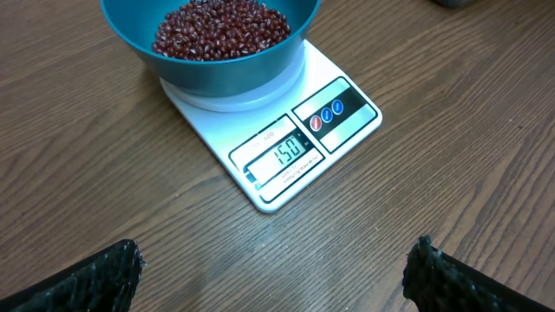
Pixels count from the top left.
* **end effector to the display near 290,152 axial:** 15.5 cm.
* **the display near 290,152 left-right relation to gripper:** Right.
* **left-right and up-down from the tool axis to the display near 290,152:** Right 1.1 cm; down 3.3 cm.
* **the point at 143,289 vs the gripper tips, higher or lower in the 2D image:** Lower.
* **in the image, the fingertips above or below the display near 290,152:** Below.
